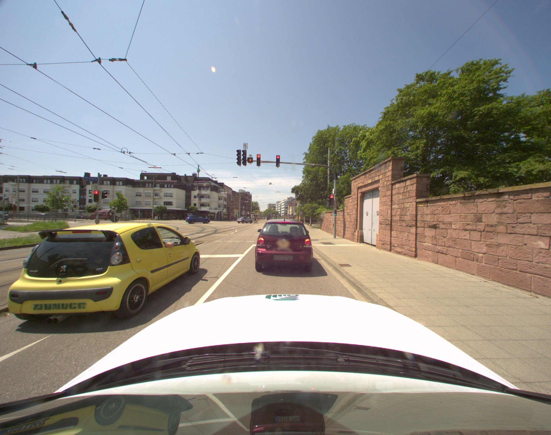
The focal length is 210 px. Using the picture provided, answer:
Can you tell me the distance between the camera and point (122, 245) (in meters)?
3.17

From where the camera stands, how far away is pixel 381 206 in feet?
30.3

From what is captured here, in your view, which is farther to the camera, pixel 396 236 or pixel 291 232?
pixel 396 236

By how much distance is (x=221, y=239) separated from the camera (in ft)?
46.1

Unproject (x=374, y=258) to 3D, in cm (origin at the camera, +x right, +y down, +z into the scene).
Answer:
(322, 141, 700)

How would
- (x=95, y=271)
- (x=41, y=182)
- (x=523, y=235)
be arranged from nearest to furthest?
(x=95, y=271)
(x=523, y=235)
(x=41, y=182)

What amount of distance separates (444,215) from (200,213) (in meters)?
74.0

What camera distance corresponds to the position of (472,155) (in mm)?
14447

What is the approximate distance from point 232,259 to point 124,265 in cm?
418

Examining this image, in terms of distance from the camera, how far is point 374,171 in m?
9.97

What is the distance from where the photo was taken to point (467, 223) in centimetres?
506

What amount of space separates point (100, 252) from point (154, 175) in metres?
77.4

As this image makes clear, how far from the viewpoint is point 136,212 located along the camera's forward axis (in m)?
65.5

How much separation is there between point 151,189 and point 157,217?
1196 centimetres

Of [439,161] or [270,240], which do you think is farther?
[439,161]

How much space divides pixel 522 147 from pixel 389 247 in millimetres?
12409

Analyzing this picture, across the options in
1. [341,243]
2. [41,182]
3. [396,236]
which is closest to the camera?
[396,236]

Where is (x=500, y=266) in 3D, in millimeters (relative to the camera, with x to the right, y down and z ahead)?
(4613, 1034, 4295)

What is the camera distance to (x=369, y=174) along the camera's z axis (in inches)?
418

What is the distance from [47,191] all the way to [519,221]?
95054mm

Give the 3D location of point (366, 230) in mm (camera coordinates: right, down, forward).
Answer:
(4853, 807, 11494)

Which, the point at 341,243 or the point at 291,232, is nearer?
the point at 291,232

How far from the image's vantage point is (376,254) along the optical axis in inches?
311
